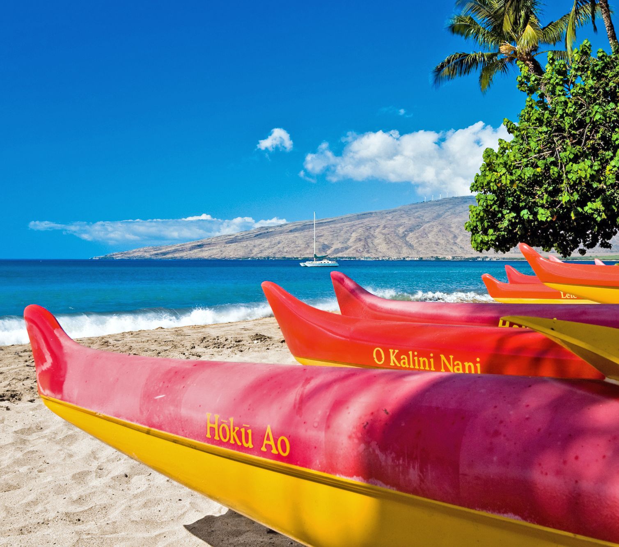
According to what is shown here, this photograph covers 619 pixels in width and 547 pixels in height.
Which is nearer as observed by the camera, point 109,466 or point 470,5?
point 109,466

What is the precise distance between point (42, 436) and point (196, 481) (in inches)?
107

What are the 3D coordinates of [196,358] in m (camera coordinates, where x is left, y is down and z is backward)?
(1.83, 1.38, -7.06)

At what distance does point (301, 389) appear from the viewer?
187 centimetres

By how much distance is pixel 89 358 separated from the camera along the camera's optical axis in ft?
8.61

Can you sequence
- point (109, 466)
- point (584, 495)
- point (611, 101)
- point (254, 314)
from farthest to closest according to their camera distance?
point (254, 314), point (611, 101), point (109, 466), point (584, 495)

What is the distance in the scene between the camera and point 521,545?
4.08 ft

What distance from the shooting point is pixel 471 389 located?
61.0 inches

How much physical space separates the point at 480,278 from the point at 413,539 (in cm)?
4919

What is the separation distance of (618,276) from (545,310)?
3.56 metres

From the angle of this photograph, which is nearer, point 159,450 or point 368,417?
point 368,417

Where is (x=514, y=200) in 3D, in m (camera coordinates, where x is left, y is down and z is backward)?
(-4.67, -1.66, -9.88)

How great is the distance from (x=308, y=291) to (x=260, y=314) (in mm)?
16354

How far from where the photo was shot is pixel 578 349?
1.41 metres

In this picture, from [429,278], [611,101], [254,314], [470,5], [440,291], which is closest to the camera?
[611,101]

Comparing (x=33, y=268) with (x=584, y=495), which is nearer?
(x=584, y=495)

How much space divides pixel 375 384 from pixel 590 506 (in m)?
0.80

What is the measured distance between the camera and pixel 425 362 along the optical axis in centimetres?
337

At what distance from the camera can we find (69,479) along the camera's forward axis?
3.09 m

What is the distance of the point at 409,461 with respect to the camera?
1443mm

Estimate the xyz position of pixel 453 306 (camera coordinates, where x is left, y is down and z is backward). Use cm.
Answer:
(-158, 36, -476)

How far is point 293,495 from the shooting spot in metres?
1.70

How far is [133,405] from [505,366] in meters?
2.46
